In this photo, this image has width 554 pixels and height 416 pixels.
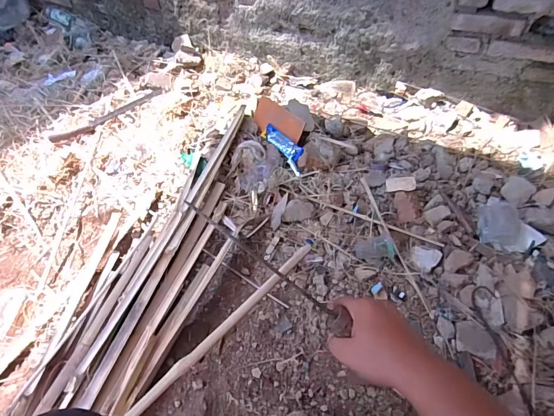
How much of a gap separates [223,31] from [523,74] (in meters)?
1.08

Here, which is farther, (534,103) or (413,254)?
(534,103)

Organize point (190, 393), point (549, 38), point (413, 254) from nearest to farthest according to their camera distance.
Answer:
1. point (190, 393)
2. point (413, 254)
3. point (549, 38)

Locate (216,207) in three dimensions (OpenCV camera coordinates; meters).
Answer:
(-0.167, -0.002, 1.011)

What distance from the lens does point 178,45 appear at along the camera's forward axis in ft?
5.05

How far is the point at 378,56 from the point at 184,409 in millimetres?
1231

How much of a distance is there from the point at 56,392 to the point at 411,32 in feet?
4.53

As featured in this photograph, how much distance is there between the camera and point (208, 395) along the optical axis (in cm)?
75.3

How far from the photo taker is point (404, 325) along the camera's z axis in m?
0.41

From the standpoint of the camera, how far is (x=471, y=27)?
118.0 centimetres

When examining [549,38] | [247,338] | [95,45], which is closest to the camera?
[247,338]

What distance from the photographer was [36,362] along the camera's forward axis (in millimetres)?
783

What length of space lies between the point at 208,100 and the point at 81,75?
1.704 feet

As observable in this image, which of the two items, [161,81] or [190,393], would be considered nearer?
[190,393]

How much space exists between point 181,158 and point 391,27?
81.8cm

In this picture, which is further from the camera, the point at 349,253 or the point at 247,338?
the point at 349,253

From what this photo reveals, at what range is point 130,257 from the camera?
0.92 metres

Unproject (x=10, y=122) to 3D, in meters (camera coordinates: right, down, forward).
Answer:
(-0.861, -0.277, 1.184)

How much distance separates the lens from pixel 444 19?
117.9 cm

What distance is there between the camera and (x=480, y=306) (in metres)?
0.87

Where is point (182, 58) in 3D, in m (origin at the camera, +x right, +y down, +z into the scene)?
(-0.372, -0.583, 1.445)

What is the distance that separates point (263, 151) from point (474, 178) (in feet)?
2.08

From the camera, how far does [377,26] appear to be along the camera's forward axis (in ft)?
4.12
